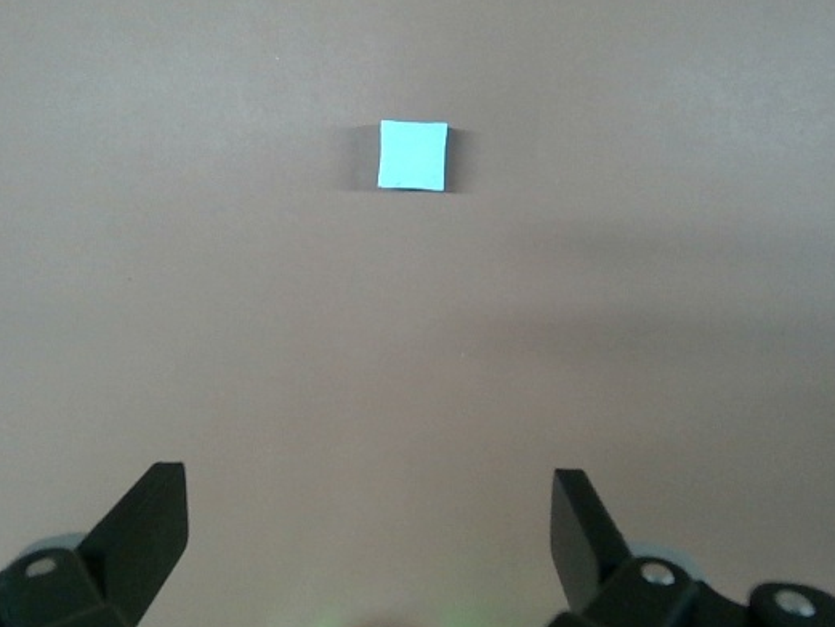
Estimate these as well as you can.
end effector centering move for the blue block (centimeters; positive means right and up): [+1.3, +13.6]
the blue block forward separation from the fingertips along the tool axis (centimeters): 39.7
